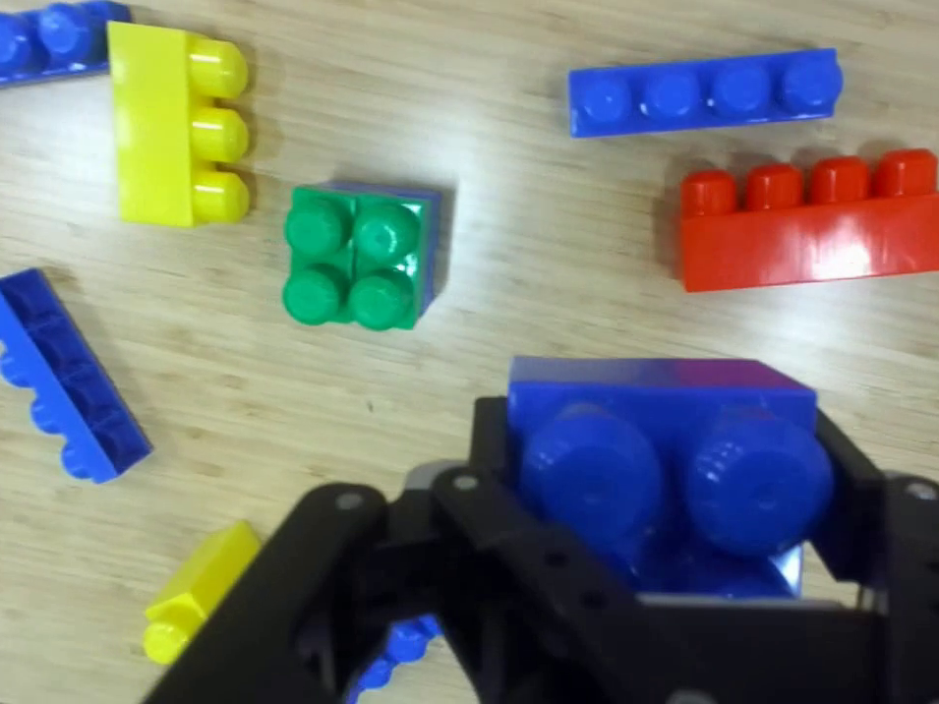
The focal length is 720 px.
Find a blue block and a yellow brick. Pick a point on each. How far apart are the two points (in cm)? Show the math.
Blue block: at (756, 88), depth ≈ 33.3 cm
Yellow brick: at (175, 68), depth ≈ 35.5 cm
Difference in the image plane ≈ 27.9 cm
Depth difference = 35.5 - 33.3 = 2.2 cm
Straight-line distance = √(difference in the image plane² + depth difference²) = √(27.9² + 2.2²) = 28.0 cm
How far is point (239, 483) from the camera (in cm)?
46.4
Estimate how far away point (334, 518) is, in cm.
10.8
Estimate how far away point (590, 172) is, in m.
0.39
